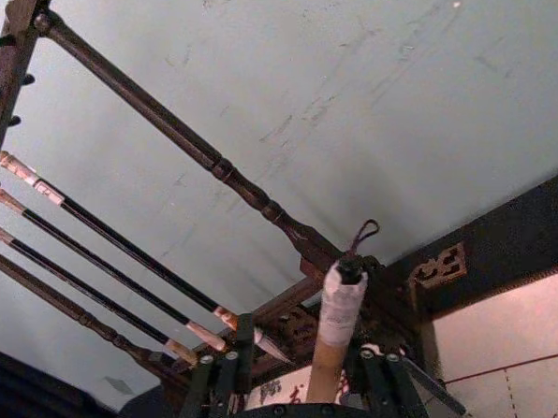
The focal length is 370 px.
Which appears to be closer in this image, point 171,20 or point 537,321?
point 537,321

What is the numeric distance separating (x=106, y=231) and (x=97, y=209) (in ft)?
0.70

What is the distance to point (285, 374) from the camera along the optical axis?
0.40m

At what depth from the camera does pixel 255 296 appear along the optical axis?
48.7cm

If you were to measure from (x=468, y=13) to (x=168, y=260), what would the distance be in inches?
16.16

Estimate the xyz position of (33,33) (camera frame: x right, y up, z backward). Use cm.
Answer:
(-13.6, 9.7, -20.2)

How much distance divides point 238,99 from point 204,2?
7.7cm

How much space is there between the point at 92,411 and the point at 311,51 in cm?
96.8

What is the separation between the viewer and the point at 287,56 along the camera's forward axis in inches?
11.28

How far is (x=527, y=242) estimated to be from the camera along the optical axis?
267 millimetres

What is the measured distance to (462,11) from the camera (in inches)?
9.54

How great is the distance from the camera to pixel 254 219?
1.317 feet

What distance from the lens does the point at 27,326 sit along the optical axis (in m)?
0.72

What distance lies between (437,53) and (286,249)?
9.68 inches

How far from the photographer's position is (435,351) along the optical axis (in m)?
0.27

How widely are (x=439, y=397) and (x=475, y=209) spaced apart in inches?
7.13

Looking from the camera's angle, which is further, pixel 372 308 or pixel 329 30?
pixel 329 30

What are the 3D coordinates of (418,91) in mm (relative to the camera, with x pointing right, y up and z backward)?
(107, 90, -280)

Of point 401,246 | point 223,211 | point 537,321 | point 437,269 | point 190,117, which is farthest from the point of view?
point 223,211

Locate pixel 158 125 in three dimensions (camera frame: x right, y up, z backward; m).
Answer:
(-0.070, 0.048, -0.214)

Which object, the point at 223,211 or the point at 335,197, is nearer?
the point at 335,197

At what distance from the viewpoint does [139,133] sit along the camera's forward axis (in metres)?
0.37

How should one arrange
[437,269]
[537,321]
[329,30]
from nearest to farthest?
[537,321]
[329,30]
[437,269]
